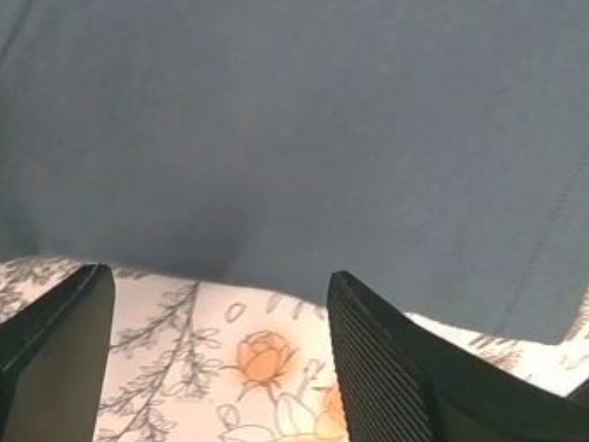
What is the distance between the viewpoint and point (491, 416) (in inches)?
2.90

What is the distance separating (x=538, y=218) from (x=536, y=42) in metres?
0.05

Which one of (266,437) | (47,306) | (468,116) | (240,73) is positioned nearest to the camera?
(47,306)

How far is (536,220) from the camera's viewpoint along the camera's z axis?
204mm

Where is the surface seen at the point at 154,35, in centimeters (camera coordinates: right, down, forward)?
(-3.2, -4.3, 15.3)

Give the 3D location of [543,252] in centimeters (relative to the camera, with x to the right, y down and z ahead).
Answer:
(7.4, 0.9, 21.2)

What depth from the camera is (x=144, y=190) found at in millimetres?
171

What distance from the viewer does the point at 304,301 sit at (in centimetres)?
20.0

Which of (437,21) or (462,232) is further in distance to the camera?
(462,232)

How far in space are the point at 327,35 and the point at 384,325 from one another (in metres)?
0.08

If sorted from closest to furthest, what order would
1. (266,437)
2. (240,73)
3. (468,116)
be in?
(240,73) → (468,116) → (266,437)

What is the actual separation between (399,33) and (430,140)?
0.103ft

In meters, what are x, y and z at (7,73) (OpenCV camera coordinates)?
(-0.066, -0.034, 0.149)

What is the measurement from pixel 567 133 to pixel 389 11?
0.07 meters

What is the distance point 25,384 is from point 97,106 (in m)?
0.09

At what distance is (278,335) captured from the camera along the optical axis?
0.671 ft

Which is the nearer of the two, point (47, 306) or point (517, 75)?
point (47, 306)

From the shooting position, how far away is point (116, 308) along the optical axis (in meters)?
0.19

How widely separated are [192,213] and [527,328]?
0.12 meters

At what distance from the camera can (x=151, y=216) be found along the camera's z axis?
0.17 m

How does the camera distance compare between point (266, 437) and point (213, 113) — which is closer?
point (213, 113)

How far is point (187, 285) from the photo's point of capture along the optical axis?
18.8 cm

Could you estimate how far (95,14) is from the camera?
5.80 inches
